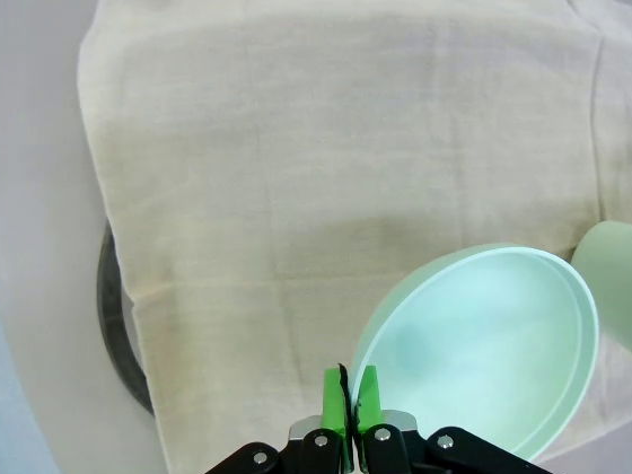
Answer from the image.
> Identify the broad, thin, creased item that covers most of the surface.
It is a piece of cloth.
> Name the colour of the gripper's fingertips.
The gripper's fingertips are bright green.
> distance the spot at 484,348 and the spot at 567,375
Reply in plain English.
Somewhere around 4.7 centimetres.
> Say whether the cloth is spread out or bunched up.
The cloth is spread out, with some light creases.
> From the camera, how far is the spot at 484,348? Reply in plain English.
It's 16.4 centimetres away.
